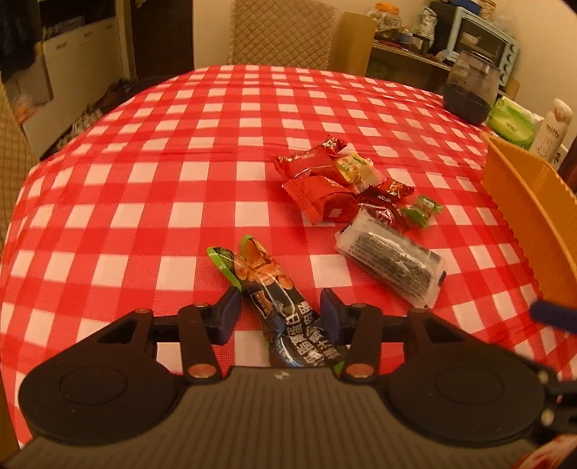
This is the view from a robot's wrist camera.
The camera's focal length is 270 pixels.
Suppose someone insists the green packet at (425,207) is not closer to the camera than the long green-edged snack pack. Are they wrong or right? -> right
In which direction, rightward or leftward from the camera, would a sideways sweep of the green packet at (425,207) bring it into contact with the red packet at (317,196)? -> leftward
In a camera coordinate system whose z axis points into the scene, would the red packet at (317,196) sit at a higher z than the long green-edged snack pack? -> yes
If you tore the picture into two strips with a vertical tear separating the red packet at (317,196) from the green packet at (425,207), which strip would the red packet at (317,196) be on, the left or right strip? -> left
